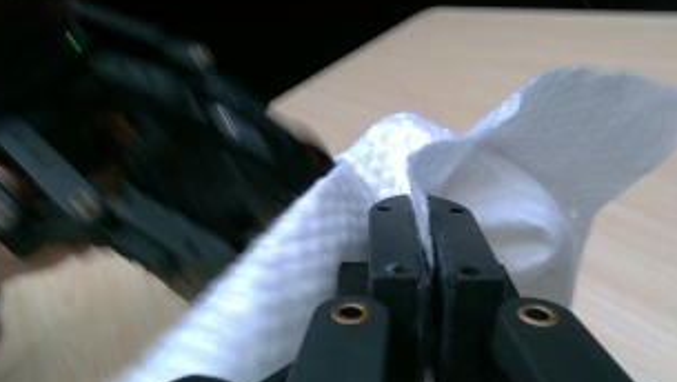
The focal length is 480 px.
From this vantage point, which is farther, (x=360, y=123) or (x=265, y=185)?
(x=360, y=123)

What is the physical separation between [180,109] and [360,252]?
96 mm

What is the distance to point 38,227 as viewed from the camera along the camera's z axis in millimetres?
144

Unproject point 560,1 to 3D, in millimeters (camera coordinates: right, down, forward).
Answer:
(668, -571, 1415)

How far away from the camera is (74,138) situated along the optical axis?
0.600 feet

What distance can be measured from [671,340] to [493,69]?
1.020ft

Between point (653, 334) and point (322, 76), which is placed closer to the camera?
point (653, 334)

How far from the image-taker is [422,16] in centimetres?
65.4

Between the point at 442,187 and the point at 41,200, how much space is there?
11.8cm

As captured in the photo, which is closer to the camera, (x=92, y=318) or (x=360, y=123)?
(x=92, y=318)

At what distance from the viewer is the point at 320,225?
9.8 centimetres

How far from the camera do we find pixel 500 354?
0.064m

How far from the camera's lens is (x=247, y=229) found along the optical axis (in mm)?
156

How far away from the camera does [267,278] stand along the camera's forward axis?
90mm

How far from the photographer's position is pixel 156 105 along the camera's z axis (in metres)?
0.170

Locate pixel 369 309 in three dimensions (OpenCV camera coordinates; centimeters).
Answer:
(0.4, 1.7, 6.7)

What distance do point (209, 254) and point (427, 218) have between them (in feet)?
0.209

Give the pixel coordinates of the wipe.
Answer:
(564, 143)
